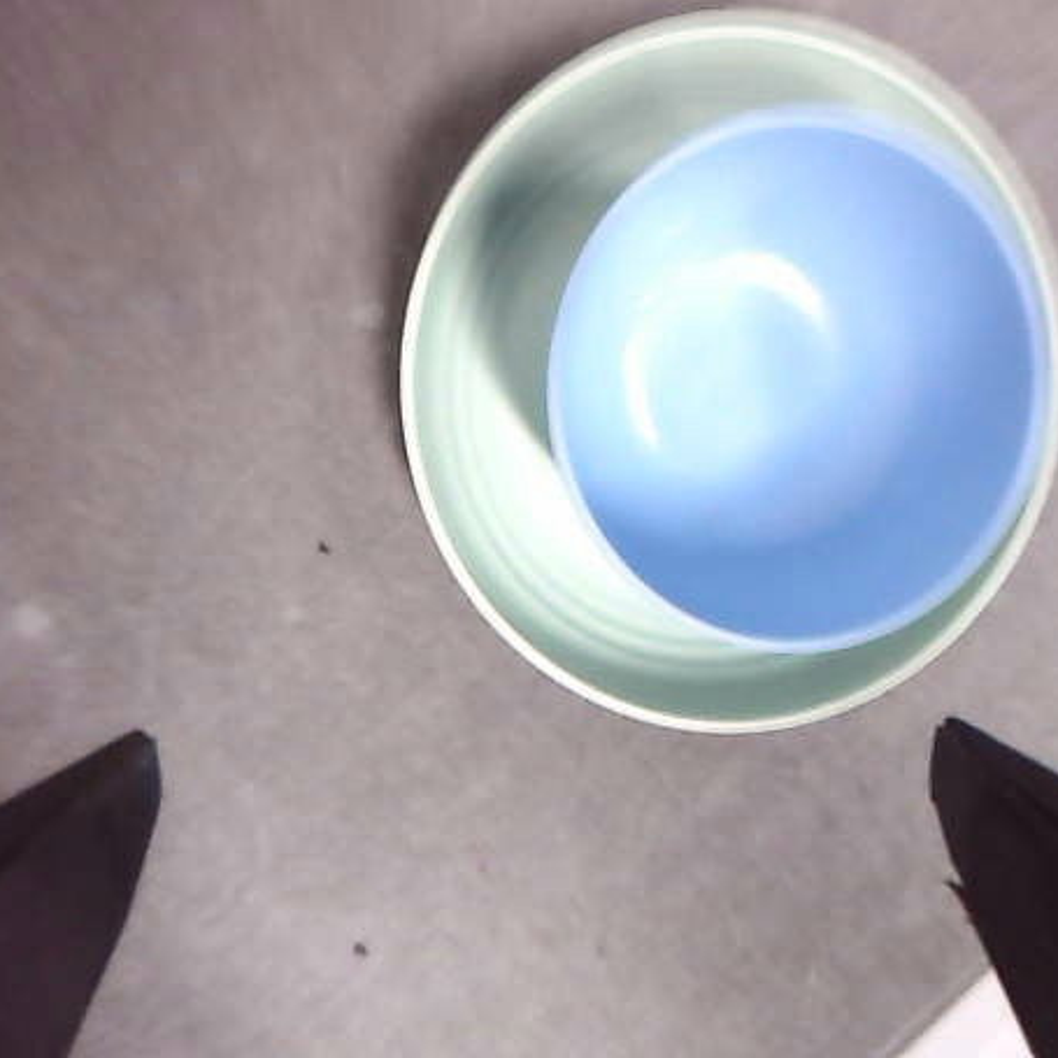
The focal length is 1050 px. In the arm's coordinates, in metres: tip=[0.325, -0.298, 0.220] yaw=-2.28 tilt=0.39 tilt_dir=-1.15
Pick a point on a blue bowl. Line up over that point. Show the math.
Blue bowl: at (798, 366)
Going straight down, the gripper lands at: (442, 595)
Error right in the image: about 0.111 m
Error up in the image: about 0.070 m
Image right, in the arm's axes = (cos(yaw), sin(yaw)) = (cos(-2.28), sin(-2.28)) = (-0.651, -0.759)
Image up, in the arm's axes = (-sin(yaw), cos(yaw)) = (0.759, -0.651)
Move = error right * image right + error up * image up = 0.111 * (-0.651, -0.759) + 0.070 * (0.759, -0.651) = (-0.019, -0.130) m
New position = tip + move = (0.325, -0.298) + (-0.019, -0.130) = (0.306, -0.428) m
Length of the move = sqrt((-0.019)^2 + (-0.130)^2) = 0.131 m
Lined up to begin with (within 0.02 m)? 0.131 >= 0.02, so no
